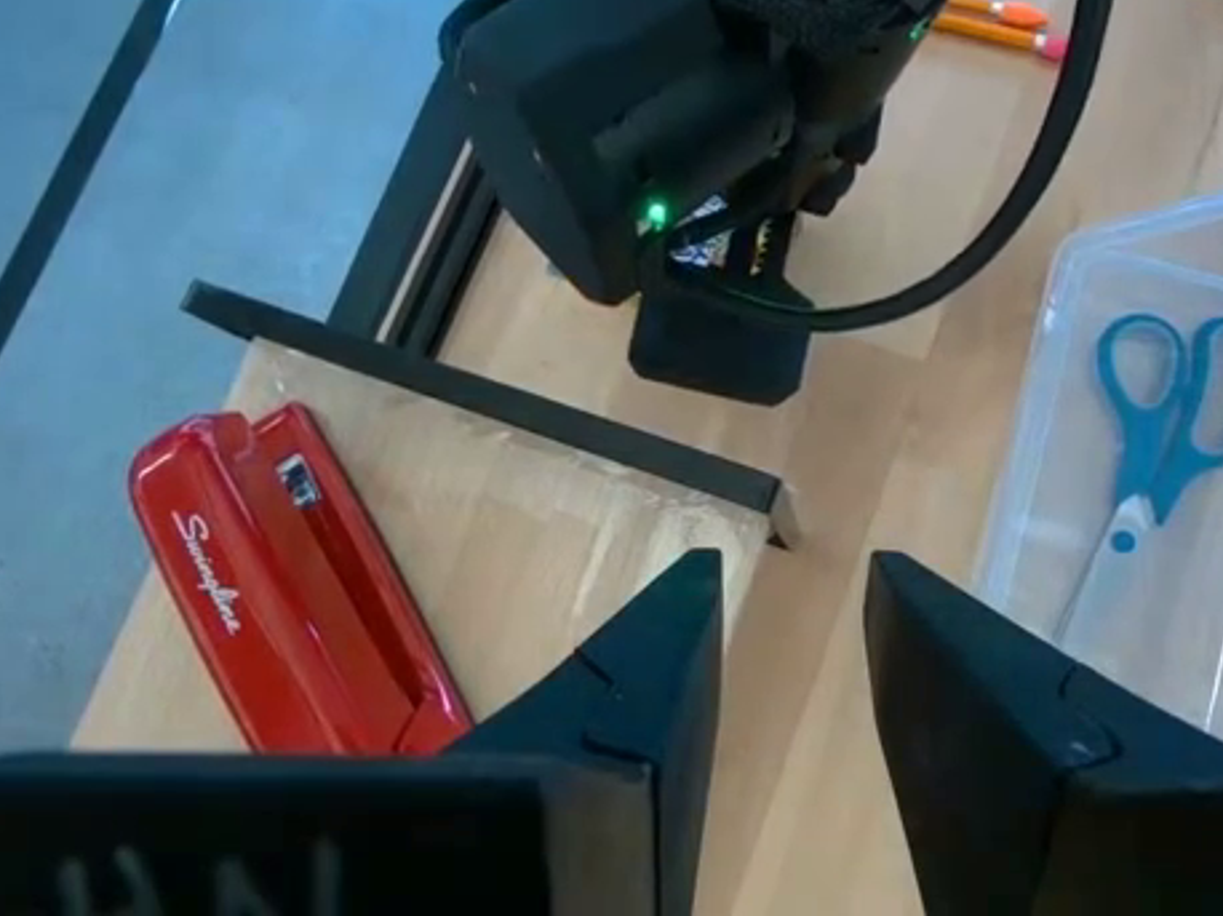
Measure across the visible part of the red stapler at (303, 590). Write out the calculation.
True size ≈ 6.1 cm
Endpoints: (199, 644), (384, 549)
Apparent size = sqrt((384 - 199)^2 + (644 - 549)^2) = 208 px
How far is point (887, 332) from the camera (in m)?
0.431
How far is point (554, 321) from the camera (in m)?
0.453
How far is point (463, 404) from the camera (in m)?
0.258
